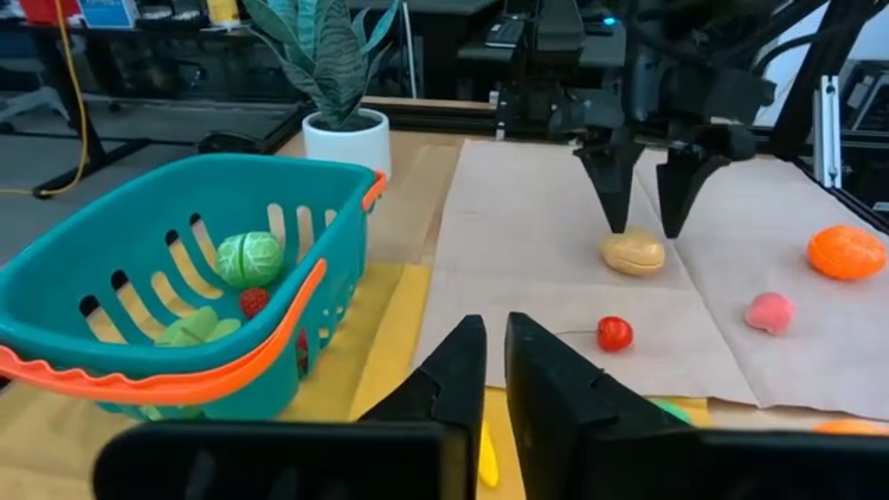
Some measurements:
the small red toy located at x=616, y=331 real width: 2.4 centimetres
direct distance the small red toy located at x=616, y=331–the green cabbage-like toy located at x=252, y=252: 28.0 centimetres
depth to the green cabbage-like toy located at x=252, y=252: 35.2 centimetres
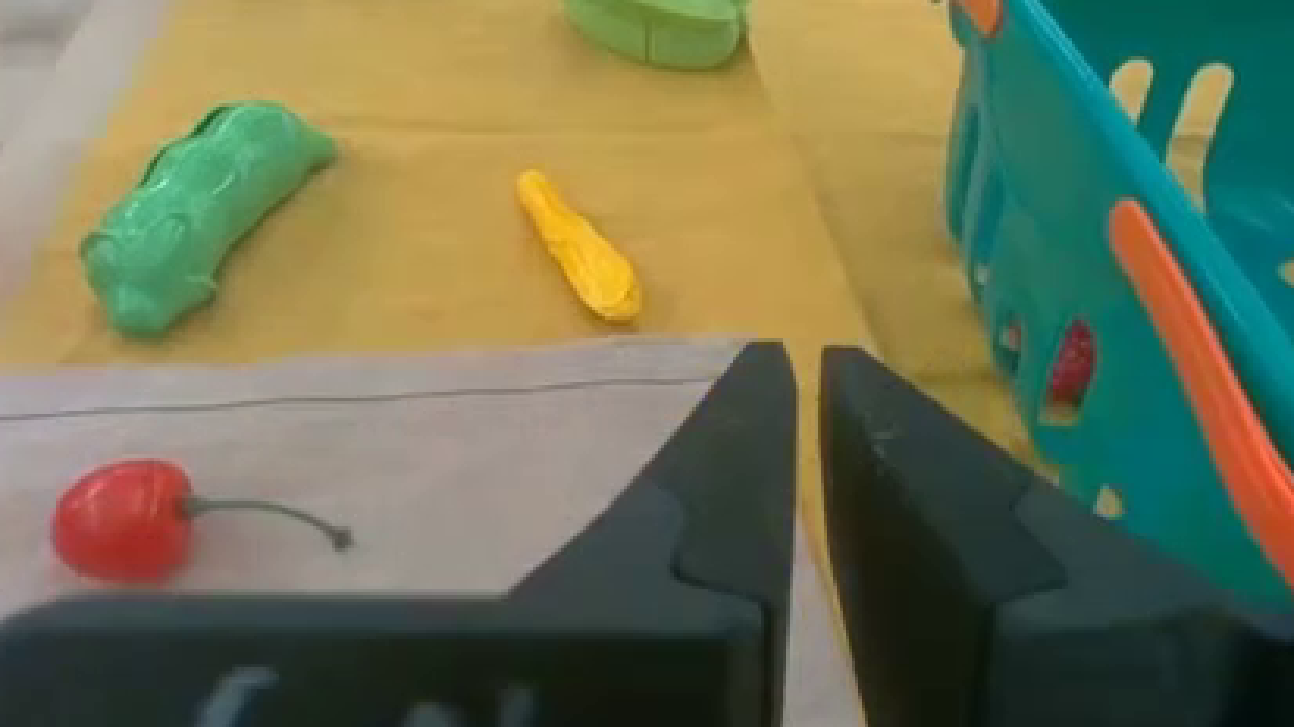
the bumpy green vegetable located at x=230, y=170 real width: 2.9 centimetres
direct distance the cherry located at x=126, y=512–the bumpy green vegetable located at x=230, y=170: 10.7 centimetres
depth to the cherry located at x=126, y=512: 20.0 centimetres
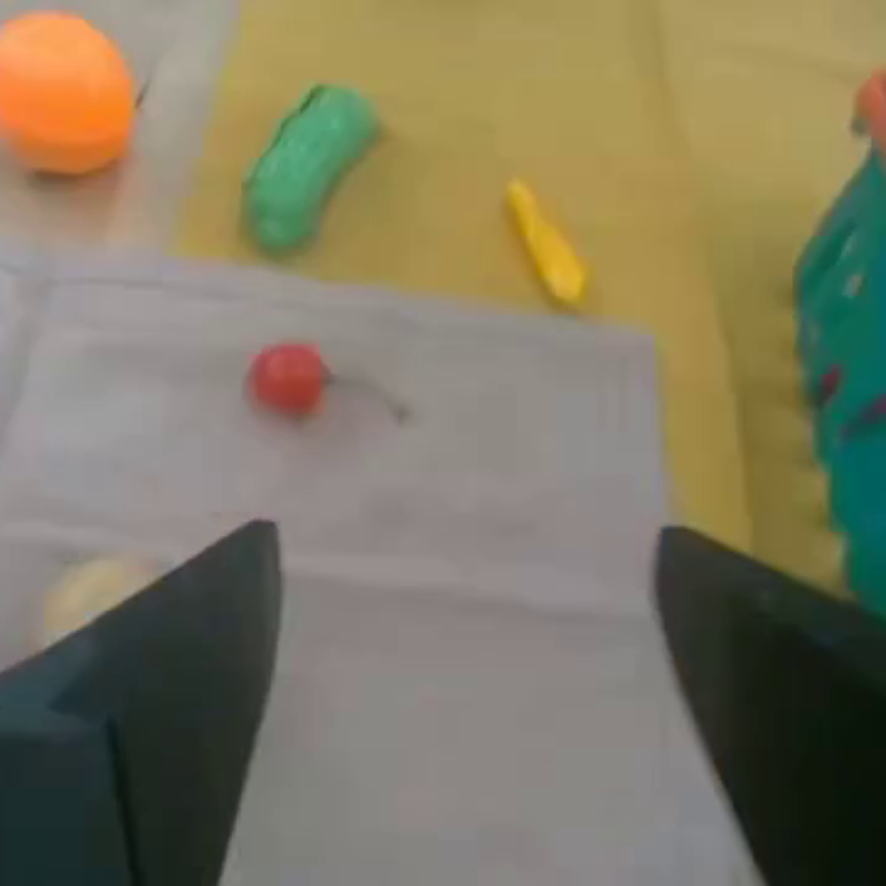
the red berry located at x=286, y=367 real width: 2.4 centimetres
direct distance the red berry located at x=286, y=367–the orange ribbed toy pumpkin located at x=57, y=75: 13.1 centimetres
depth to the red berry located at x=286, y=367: 26.6 centimetres
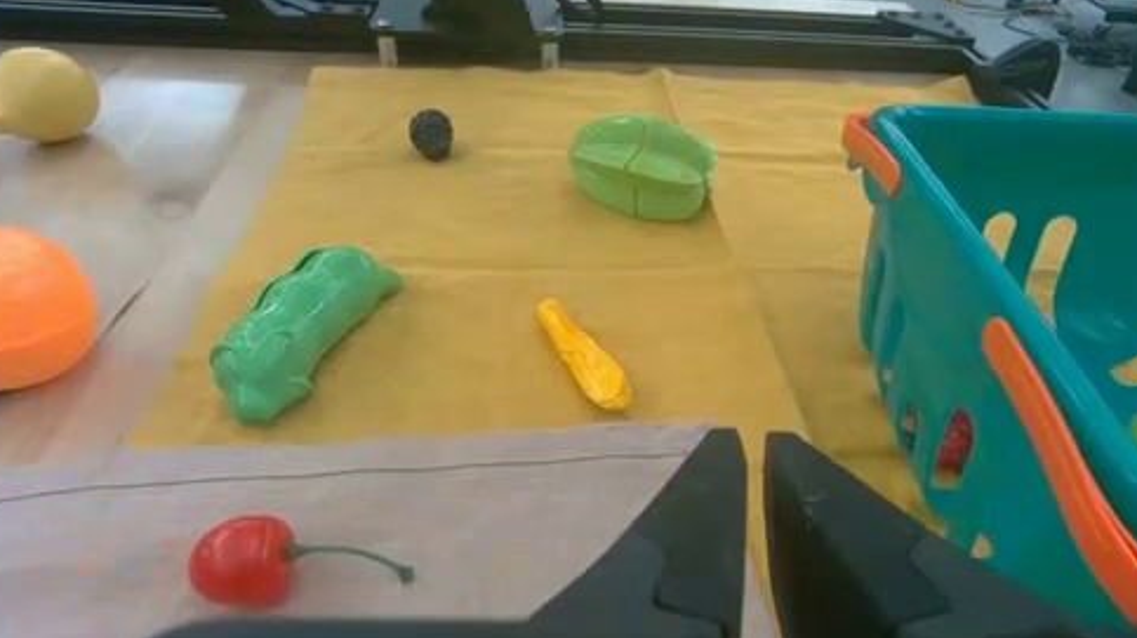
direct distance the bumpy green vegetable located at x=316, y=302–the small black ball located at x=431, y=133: 15.8 centimetres
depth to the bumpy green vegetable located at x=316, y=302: 27.4 centimetres
